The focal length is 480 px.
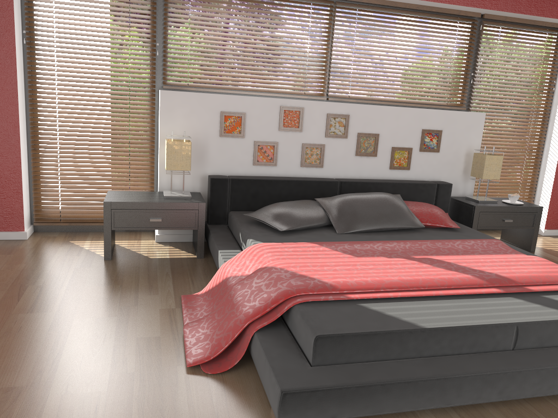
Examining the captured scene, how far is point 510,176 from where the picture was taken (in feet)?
16.3

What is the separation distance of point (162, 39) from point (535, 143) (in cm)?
379

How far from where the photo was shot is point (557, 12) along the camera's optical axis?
449 centimetres

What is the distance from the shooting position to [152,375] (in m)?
2.05

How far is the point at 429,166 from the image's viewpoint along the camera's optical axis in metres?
4.40

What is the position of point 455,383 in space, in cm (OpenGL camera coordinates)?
(68, -68, -186)

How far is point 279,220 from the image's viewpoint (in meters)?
3.29

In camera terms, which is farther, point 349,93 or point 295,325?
point 349,93

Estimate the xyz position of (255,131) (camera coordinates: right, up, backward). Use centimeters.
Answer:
(-19, 63, -392)

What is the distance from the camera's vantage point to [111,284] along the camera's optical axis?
9.82 feet

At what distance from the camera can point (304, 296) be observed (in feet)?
7.08

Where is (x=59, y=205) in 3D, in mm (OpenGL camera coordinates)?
(-1779, 29, -3920)

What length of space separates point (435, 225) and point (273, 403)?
2311mm

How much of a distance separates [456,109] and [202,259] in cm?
288

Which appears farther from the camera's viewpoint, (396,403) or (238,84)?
(238,84)

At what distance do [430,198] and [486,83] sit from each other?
4.53 feet

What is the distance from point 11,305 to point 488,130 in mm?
4408

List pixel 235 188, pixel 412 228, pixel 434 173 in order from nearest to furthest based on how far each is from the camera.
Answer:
pixel 412 228, pixel 235 188, pixel 434 173

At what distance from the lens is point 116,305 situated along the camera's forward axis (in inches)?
107

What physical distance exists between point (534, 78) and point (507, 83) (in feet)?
1.03

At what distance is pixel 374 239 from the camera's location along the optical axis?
10.7 ft

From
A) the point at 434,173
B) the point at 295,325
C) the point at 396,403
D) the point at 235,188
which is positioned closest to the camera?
the point at 396,403

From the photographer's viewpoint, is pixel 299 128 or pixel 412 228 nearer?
pixel 412 228
